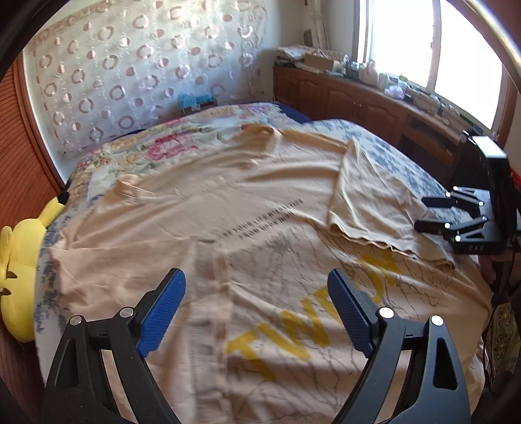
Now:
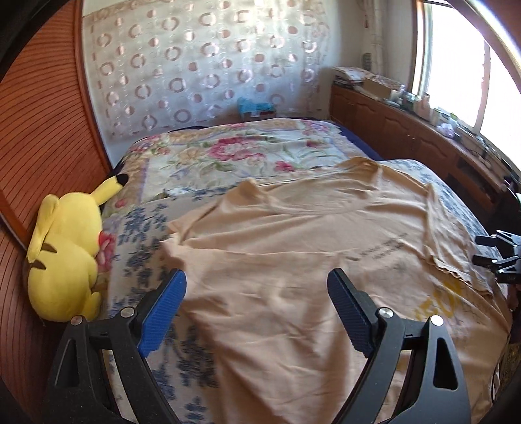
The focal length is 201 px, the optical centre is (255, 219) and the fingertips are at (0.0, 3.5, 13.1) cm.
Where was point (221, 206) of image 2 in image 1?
[98, 208]
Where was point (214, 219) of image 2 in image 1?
[93, 221]
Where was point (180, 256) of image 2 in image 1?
[59, 258]
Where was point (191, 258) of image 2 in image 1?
[66, 259]
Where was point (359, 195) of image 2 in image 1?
[241, 167]
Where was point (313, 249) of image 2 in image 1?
[168, 236]
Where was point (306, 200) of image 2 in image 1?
[178, 185]
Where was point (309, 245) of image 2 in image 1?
[166, 232]
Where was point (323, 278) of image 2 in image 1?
[166, 266]
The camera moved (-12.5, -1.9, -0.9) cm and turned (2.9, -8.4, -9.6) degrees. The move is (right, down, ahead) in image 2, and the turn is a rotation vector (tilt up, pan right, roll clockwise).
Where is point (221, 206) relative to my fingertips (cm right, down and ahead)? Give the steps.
Match in image 1: (98, 208)
Lens distortion: too large to triangulate
Depth ≈ 23.1 cm
Right of the camera = (x - centre x) · depth / focal length = (221 - 255) · 23.1 / 201 = -3.9 cm
Down from the camera = (y - centre y) · depth / focal length = (206 - 219) · 23.1 / 201 = -1.5 cm
From the fingertips = (right, down, depth) - fingertips = (-3.9, -1.5, 23.1) - (0.0, 3.5, 13.1) = (-3.9, -5.0, 10.0) cm
Between the fingers? no
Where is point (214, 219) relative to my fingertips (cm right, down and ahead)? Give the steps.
Match in image 1: (93, 221)
Lens distortion: too large to triangulate
Depth ≈ 22.2 cm
Right of the camera = (x - centre x) · depth / focal length = (214 - 255) · 22.2 / 201 = -4.5 cm
Down from the camera = (y - centre y) · depth / focal length = (219 - 219) · 22.2 / 201 = 0.0 cm
From the fingertips = (right, down, depth) - fingertips = (-4.5, 0.0, 22.2) - (0.0, 3.5, 13.1) = (-4.5, -3.5, 9.1) cm
Between the fingers? no
